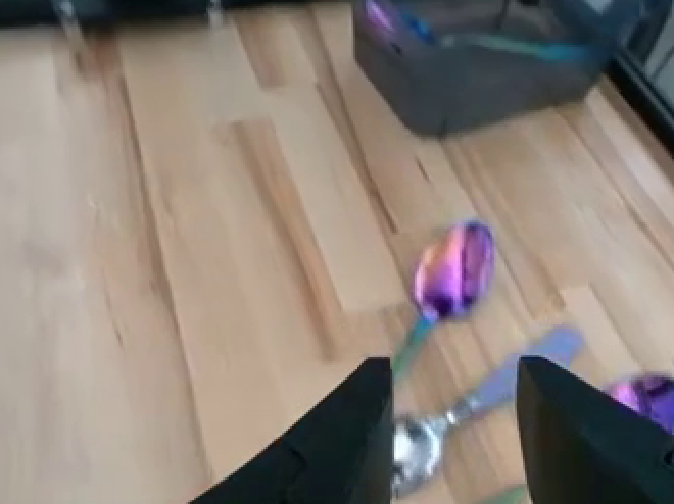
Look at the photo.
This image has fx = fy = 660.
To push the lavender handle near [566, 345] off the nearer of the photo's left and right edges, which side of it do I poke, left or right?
Left

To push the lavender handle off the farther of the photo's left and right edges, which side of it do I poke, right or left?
Right

